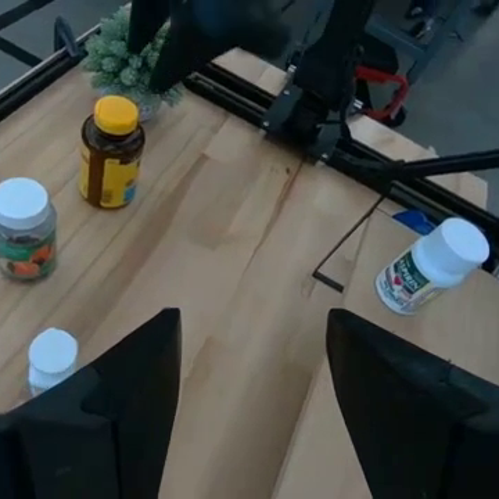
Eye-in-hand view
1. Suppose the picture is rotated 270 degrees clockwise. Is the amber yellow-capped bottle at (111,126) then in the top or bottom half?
bottom
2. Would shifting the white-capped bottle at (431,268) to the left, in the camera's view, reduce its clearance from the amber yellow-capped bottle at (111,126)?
yes
